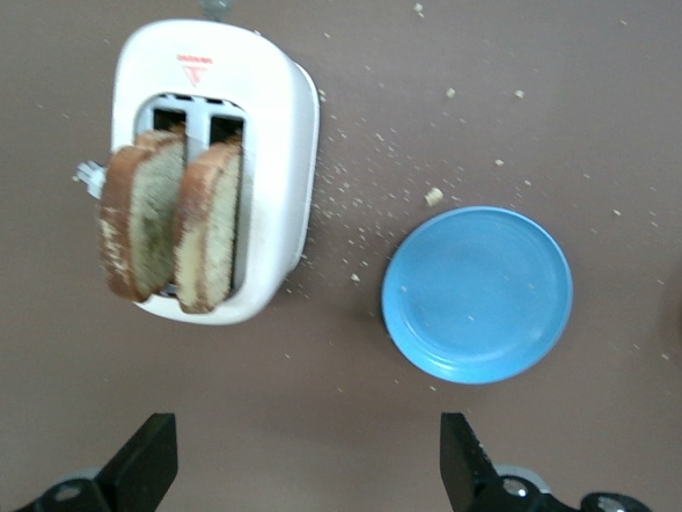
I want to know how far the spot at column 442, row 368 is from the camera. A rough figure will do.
Approx. 20 inches
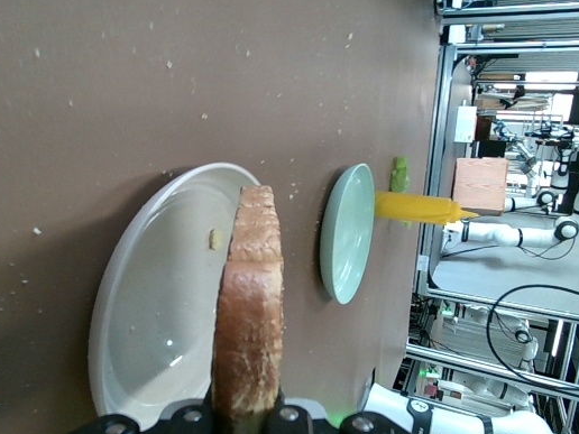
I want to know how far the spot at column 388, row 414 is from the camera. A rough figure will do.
Approx. 38 inches
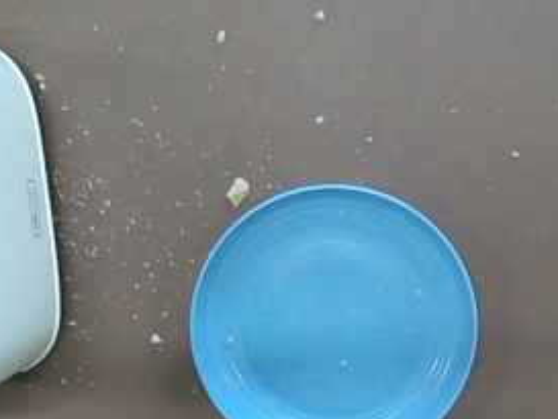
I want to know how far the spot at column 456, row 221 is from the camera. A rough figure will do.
Approx. 22 inches
